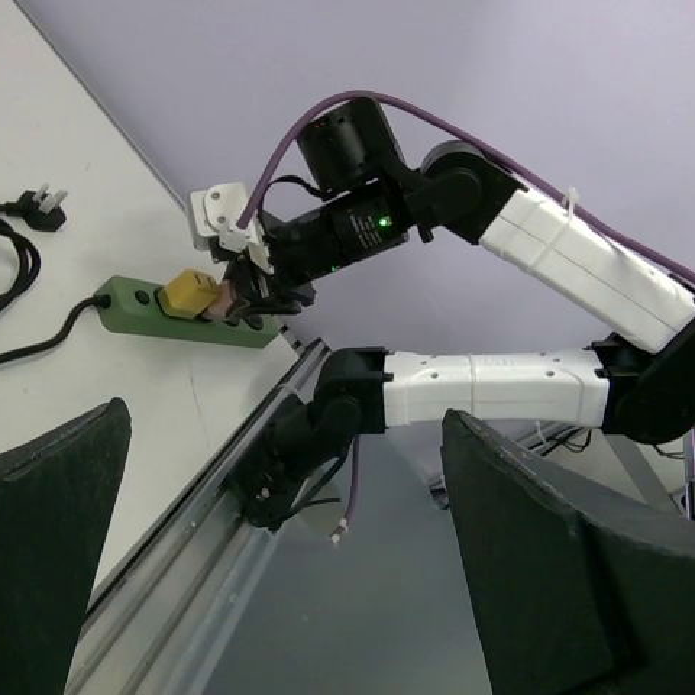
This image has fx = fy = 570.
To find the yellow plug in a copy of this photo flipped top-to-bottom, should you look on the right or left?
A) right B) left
B) left

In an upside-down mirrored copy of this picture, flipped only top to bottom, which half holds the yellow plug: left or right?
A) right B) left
B) left

